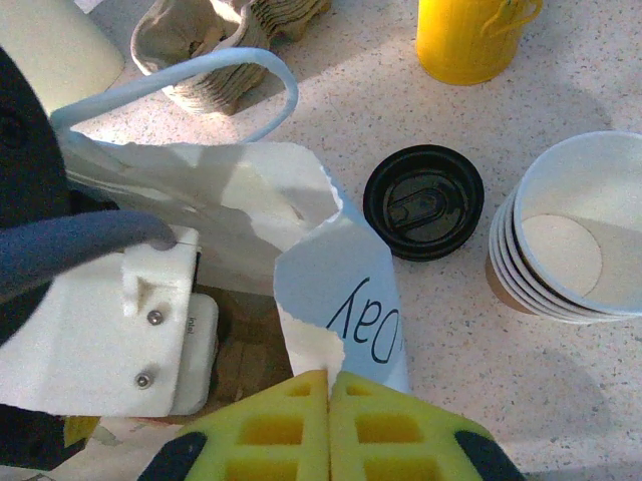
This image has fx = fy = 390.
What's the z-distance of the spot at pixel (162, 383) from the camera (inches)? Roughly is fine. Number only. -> 5
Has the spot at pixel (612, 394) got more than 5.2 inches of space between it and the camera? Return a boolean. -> true
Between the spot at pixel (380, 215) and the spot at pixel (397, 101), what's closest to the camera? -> spot at pixel (380, 215)
